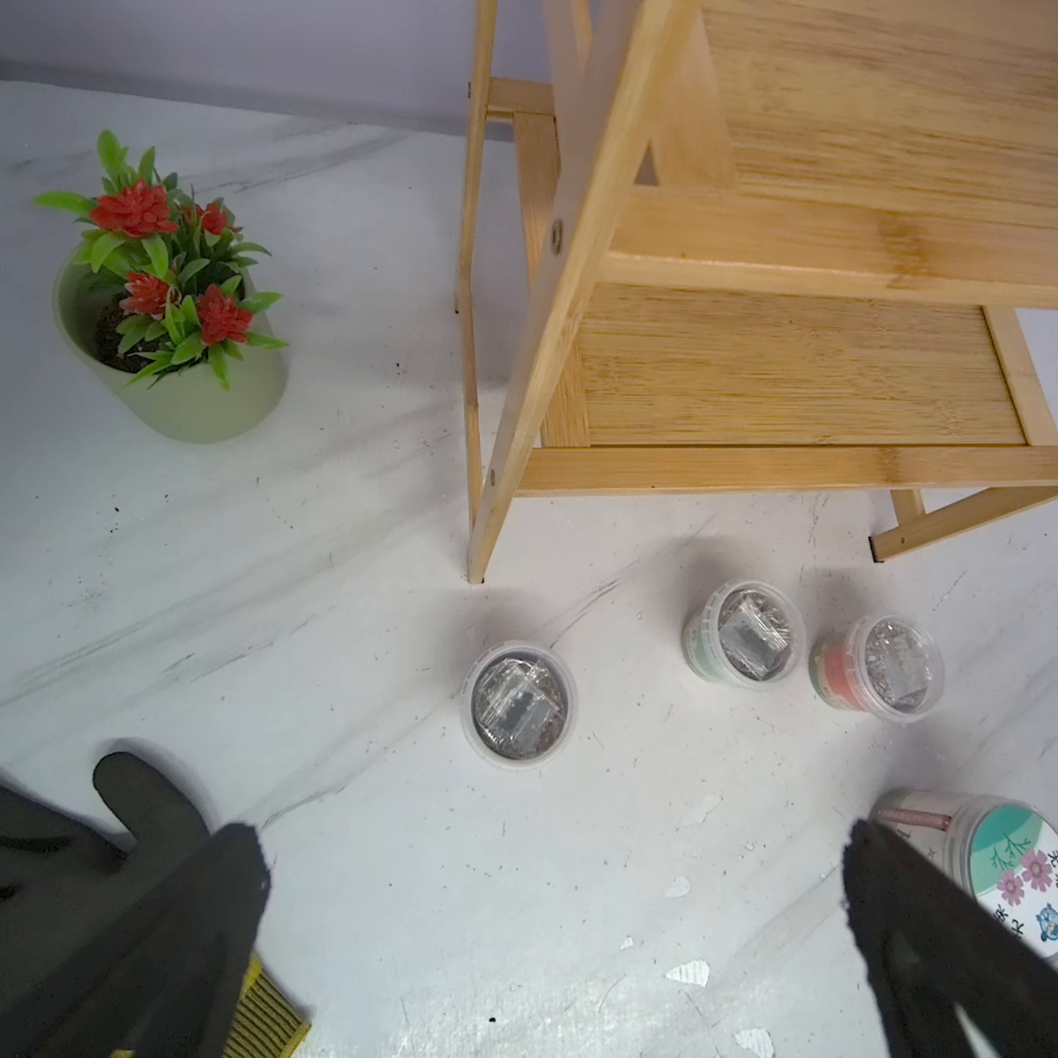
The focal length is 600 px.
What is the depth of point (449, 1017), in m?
0.35
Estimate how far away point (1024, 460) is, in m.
0.33
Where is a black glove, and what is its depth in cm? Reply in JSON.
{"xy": [20, 883], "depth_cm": 30.9}
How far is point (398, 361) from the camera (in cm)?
46.2
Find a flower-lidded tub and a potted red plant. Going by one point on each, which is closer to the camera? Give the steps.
Flower-lidded tub: pixel (995, 846), depth ≈ 35.8 cm
Potted red plant: pixel (160, 306), depth ≈ 31.1 cm
Compare the depths: 31.1 < 35.8
Closer to the camera: potted red plant
